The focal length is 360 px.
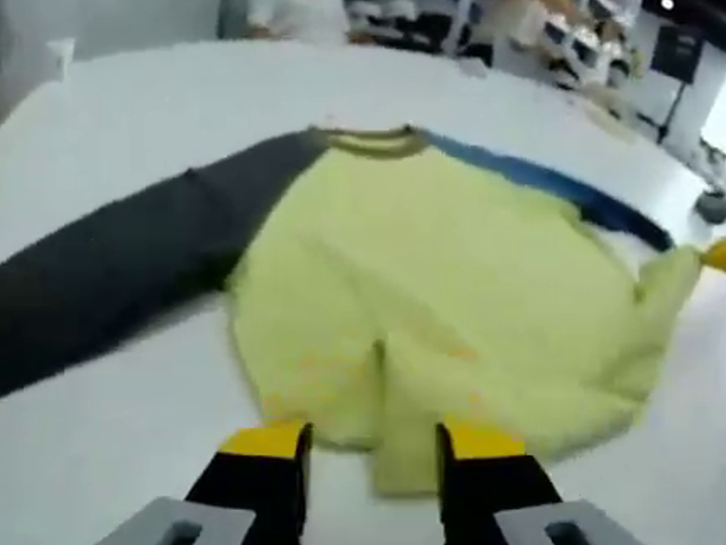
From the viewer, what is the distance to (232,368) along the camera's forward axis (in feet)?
0.680

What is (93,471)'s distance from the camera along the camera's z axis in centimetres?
12.8

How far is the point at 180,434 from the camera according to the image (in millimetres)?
165

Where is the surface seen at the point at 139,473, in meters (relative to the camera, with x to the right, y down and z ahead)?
(-0.117, 0.104, 0.140)

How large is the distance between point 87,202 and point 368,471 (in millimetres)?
349

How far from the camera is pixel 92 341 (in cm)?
17.6

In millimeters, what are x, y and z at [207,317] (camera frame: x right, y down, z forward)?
(-107, 31, 229)

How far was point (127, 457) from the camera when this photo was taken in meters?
0.143

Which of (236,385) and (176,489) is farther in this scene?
(236,385)

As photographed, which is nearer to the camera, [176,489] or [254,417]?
[176,489]

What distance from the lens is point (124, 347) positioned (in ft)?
0.628

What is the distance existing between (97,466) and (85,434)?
2.1 cm

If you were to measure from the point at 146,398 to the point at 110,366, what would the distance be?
35 mm

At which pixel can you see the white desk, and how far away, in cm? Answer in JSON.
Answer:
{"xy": [75, 368], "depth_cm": 16.6}

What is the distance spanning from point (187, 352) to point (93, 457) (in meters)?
0.093

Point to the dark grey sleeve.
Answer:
(58,300)

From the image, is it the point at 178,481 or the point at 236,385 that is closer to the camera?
the point at 178,481

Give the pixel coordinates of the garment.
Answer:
[447, 283]

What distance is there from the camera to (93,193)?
0.962 ft

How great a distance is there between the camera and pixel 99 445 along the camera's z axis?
140 millimetres
